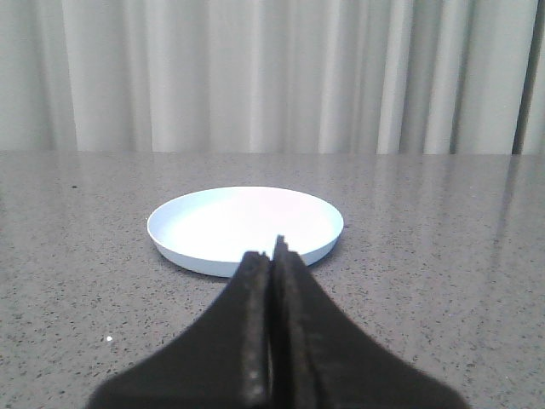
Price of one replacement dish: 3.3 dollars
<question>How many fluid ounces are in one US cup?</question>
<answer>There are 8 fluid ounces in one US cup.</answer>
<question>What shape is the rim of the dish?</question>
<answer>Oval or round</answer>
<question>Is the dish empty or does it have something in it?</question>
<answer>The dish is empty.</answer>
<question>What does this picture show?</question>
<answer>A shallow white dish sits on a speckled grey-brown surface in front of a pale pleated curtain, with a dark gripper in the foreground.</answer>
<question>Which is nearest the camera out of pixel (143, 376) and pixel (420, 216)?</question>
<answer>pixel (143, 376)</answer>
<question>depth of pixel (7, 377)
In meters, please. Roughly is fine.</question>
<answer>around 0.23 metres</answer>
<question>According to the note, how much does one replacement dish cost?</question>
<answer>One replacement dish costs 3.3 dollars.</answer>
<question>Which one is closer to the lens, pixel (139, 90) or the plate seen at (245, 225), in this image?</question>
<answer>the plate seen at (245, 225)</answer>
